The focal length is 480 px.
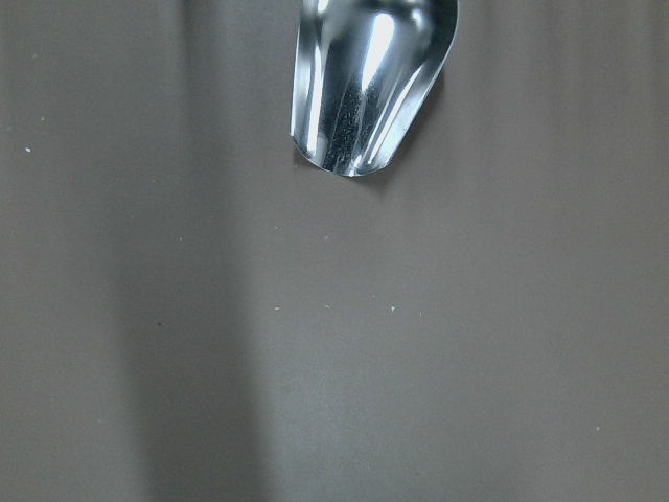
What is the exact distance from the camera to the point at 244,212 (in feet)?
1.109

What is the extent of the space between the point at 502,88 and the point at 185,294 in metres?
0.266

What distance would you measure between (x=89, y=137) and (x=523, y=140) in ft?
0.990

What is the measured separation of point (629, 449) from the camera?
36.0 cm

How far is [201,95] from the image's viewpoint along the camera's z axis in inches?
13.08

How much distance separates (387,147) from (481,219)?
0.285 ft

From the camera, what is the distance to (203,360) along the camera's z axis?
13.51 inches

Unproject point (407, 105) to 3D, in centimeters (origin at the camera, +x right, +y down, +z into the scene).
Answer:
(4.6, -9.4, 31.5)

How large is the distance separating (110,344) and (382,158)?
0.229 metres

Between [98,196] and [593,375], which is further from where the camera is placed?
[593,375]

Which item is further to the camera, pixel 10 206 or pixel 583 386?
pixel 583 386

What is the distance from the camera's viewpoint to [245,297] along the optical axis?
0.342m

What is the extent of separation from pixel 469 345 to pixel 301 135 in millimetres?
191

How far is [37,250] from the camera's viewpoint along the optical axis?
0.334 m

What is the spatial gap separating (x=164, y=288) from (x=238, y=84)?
151 mm

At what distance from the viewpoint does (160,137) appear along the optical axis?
1.092ft

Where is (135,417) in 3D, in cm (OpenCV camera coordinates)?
(-14.3, 12.0, 34.4)

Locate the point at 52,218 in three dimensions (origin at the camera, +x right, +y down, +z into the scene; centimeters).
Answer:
(-19.5, -2.2, 33.3)

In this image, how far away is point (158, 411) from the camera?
34.4cm

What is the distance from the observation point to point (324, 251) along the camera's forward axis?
13.46 inches
